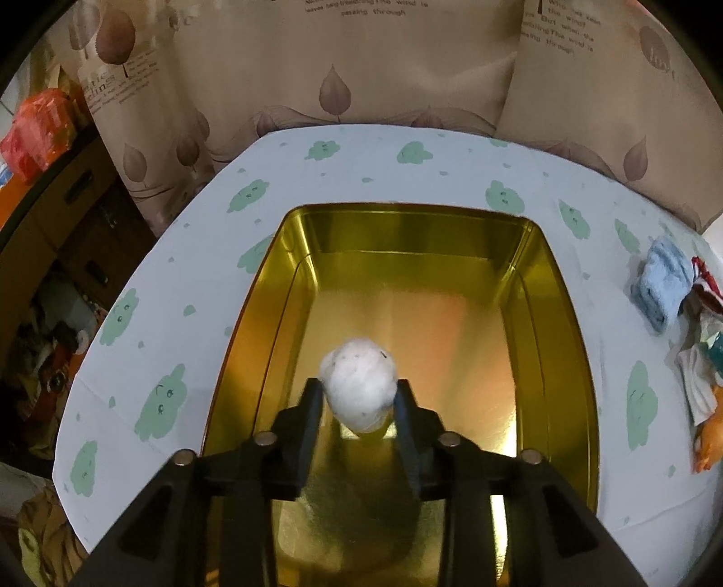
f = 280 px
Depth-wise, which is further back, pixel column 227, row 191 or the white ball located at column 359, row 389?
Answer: pixel column 227, row 191
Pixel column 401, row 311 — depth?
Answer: approx. 0.182 m
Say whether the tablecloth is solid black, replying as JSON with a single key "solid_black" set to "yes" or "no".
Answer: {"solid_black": "no"}
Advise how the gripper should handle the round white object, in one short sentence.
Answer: Hold it with gentle, even pressure from both sides so it isn't crushed or dropped.
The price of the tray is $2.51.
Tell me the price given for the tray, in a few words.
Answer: $2.51
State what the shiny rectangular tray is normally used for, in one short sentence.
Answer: It is normally used for holding or carrying items.
